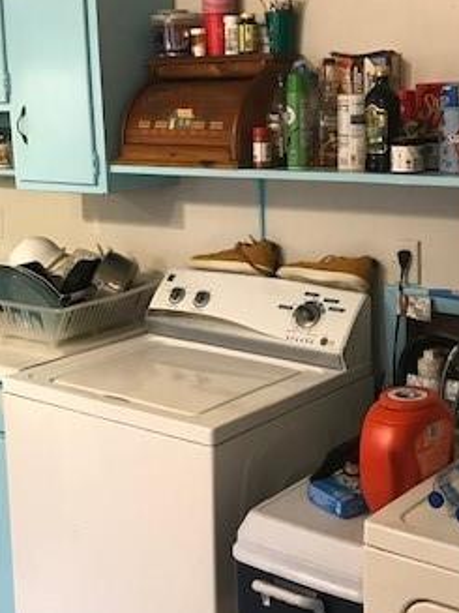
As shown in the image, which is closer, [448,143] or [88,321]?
[448,143]

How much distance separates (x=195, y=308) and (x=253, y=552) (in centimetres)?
89

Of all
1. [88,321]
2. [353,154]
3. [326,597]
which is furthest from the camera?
[88,321]

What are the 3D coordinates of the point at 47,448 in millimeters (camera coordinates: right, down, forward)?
(-430, 336, 2474)

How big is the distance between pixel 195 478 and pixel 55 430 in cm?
44

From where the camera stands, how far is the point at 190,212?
3037 mm

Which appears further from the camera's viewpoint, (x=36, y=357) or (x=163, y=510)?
(x=36, y=357)

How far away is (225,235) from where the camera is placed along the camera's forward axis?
9.72ft

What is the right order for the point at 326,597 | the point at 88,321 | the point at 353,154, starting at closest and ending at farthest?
1. the point at 326,597
2. the point at 353,154
3. the point at 88,321

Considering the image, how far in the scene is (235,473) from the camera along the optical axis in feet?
7.26

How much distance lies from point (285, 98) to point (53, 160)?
74 cm

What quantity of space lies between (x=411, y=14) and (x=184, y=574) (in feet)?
4.62

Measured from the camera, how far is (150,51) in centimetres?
288

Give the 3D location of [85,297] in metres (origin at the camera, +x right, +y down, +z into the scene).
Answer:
(-0.40, -0.03, 2.90)

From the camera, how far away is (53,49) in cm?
282

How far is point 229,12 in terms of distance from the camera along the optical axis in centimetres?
273

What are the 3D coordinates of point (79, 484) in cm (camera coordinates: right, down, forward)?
(-35, 41, 241)

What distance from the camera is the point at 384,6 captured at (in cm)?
250

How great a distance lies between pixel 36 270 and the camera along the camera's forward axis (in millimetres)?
2941

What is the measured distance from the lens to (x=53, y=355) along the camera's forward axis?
9.11 feet

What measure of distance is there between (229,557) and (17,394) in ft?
2.24

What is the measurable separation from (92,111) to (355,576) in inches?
57.7

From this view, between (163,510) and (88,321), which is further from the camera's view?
(88,321)
